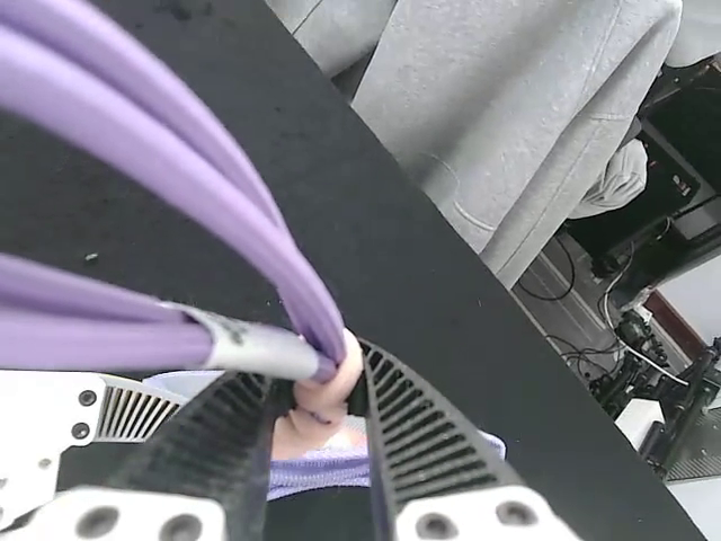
- Along the viewing direction, how far away is pixel 402,515?
[A] 76 millimetres
[B] 131 millimetres
[C] 391 millimetres
[D] 226 millimetres
- A
- Is pixel 397,176 farther from the camera than pixel 326,505?
[A] No
[B] Yes
- B
- How far is it from pixel 398,523 over to pixel 277,360?
[A] 140 millimetres
[B] 33 millimetres
[C] 286 millimetres
[D] 68 millimetres
- B
- Does pixel 398,523 sit beyond the 200 millimetres mark from the camera?
[A] No
[B] Yes
- A
- Say how much deeper pixel 241,58 sits than pixel 277,360.
[A] 2001 millimetres
[B] 428 millimetres
[C] 4326 millimetres
[D] 925 millimetres
- B
